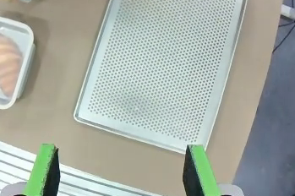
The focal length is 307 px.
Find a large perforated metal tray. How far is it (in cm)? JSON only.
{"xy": [164, 52], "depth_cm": 68.4}
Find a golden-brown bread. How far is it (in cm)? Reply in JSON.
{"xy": [4, 61], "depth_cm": 64.4}
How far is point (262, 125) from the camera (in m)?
1.540
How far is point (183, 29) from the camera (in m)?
0.686
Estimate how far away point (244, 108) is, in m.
0.677
